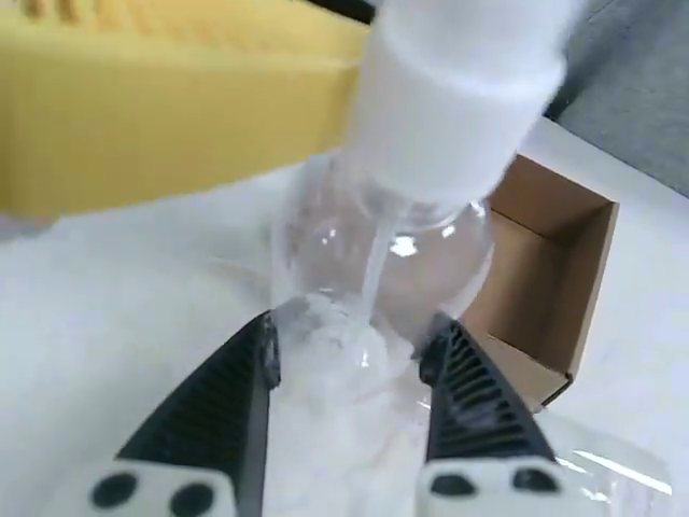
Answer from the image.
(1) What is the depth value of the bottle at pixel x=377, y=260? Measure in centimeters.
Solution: Looks like 10.7 cm.
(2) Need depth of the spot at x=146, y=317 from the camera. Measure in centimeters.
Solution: It's roughly 27.4 cm from the lens.
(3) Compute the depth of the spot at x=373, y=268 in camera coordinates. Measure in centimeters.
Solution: Its depth is about 10.9 cm.
